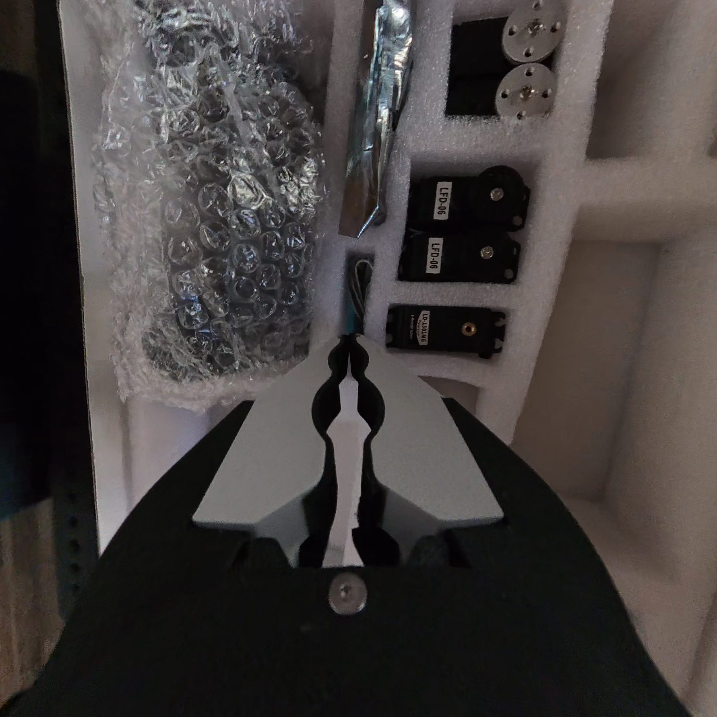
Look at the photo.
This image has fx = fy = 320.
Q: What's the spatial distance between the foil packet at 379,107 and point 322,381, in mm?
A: Around 104 mm
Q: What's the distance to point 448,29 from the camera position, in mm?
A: Around 125 mm
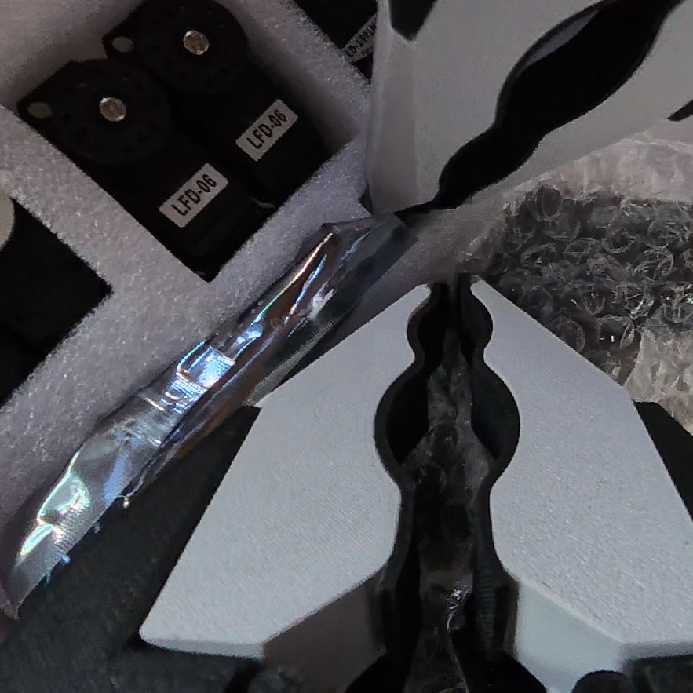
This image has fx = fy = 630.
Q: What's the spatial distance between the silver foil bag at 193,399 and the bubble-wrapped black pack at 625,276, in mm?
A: Around 94 mm
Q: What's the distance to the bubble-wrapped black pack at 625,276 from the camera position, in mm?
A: Around 133 mm
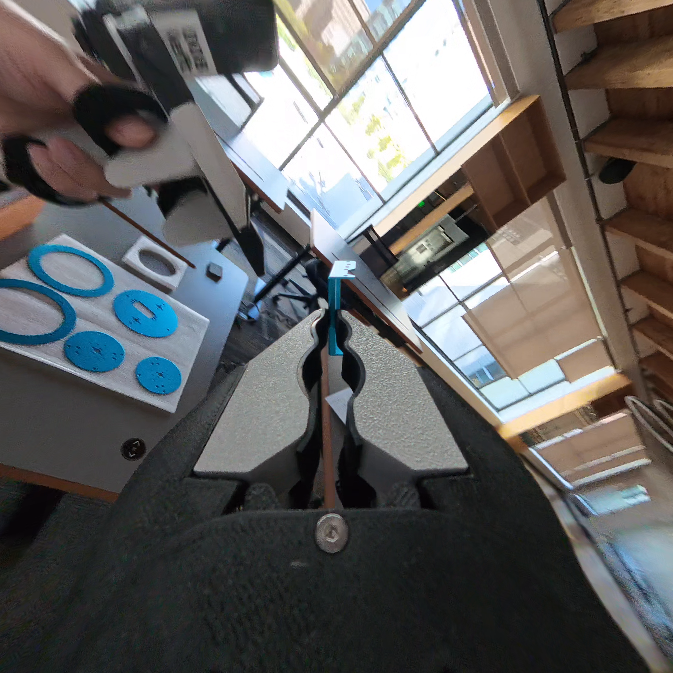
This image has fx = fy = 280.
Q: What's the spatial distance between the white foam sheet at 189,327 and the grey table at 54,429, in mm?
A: Around 316 mm
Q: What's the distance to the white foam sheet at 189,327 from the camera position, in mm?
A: Around 659 mm
